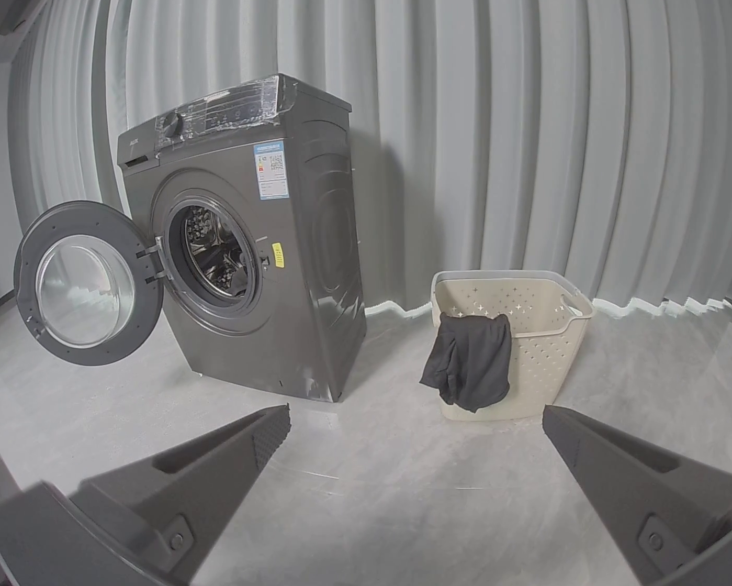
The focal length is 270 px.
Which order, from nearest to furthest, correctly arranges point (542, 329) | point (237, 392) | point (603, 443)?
1. point (603, 443)
2. point (542, 329)
3. point (237, 392)

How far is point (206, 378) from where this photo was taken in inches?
36.99

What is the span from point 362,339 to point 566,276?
938mm

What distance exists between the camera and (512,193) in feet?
2.83

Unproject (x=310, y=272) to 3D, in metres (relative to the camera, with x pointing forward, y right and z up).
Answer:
(0.611, -0.125, 0.045)

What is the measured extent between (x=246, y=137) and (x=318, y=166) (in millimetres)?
182

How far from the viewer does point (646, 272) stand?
87.5 cm

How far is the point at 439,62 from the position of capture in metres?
0.76

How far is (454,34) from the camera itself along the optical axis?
661 millimetres

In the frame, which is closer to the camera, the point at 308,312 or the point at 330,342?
the point at 308,312

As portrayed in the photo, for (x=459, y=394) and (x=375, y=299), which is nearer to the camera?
(x=459, y=394)

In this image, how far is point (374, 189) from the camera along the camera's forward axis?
102.6 centimetres

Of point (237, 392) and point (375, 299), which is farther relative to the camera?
point (375, 299)

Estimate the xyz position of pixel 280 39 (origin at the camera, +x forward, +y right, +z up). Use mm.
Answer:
(808, -388, 992)

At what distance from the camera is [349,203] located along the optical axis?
83.1cm

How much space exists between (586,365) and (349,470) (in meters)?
0.86

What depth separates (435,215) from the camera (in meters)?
1.05

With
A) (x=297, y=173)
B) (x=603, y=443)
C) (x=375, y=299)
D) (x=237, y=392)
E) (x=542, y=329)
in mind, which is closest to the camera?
(x=603, y=443)

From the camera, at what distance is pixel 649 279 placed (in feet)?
2.87

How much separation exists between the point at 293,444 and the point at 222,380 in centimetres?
39.7

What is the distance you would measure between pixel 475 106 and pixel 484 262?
62.4cm

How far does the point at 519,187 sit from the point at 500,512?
99.4 centimetres

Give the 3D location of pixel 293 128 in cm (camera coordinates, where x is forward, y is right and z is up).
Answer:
(47.6, -15.1, 31.7)
